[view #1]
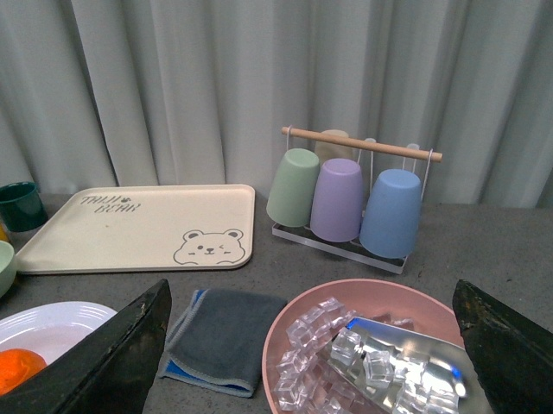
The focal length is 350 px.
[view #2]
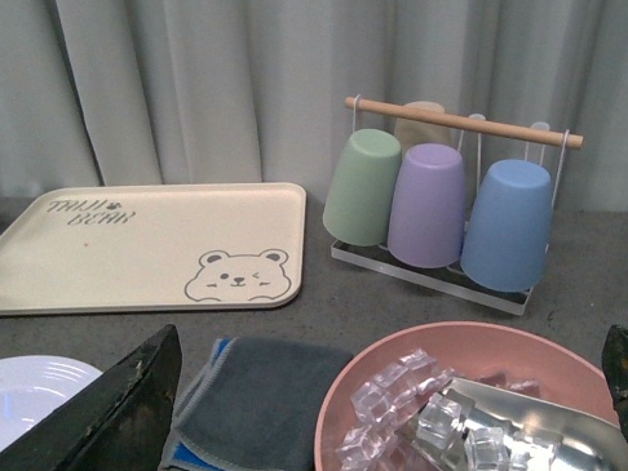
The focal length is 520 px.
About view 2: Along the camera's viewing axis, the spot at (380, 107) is 57.4 centimeters out.
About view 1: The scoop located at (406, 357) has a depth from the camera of 30.2 centimeters.
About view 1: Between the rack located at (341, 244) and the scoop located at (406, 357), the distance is 27.3 centimeters.
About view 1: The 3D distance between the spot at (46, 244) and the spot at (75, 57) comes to 33.8 centimeters.
